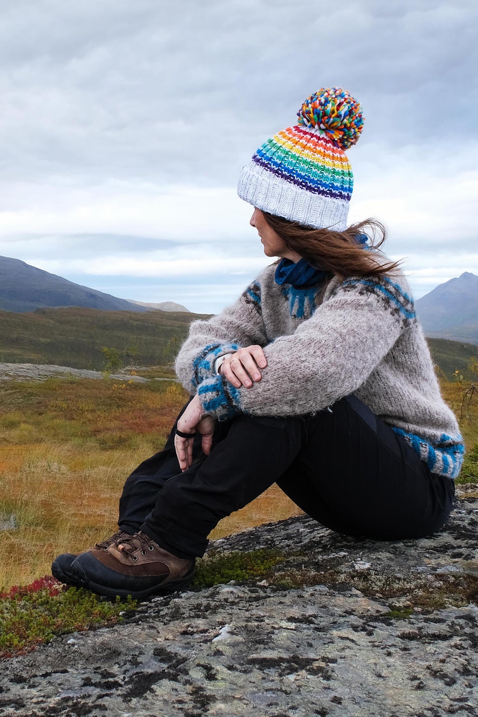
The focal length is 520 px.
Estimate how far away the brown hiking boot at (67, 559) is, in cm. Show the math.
Edges: (120, 529), (69, 585)
Physical size ≈ 33.5 cm
Size in pixels = sqrt((120 - 69)^2 + (585 - 529)^2) = 76 px
Distance from the camera = focal length * physical size / size in pixels = 520 * 33.5 / 76 = 229.2 cm
